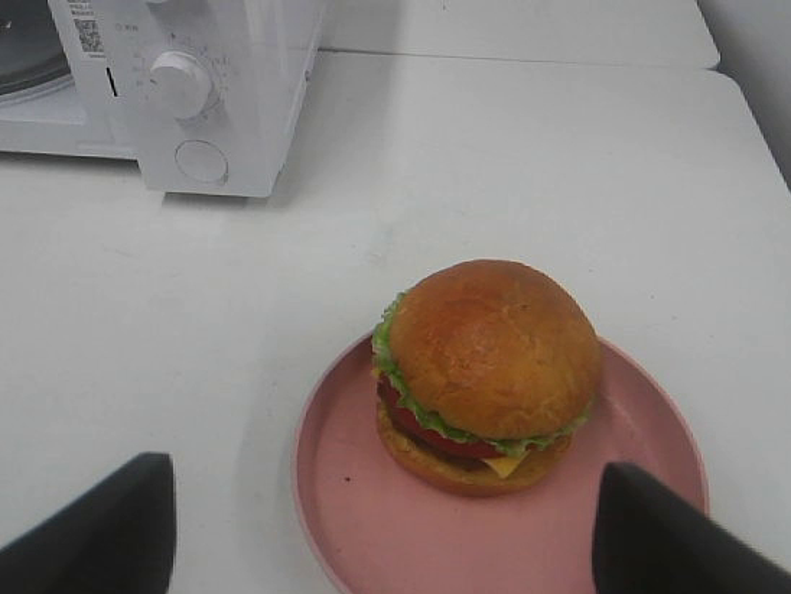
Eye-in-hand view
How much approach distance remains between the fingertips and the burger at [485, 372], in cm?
Close to 19.8 cm.
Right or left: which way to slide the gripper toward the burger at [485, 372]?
Should be right.
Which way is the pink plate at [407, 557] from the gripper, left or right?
Confirmed: right.
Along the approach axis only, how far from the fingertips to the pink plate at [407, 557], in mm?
187 mm.
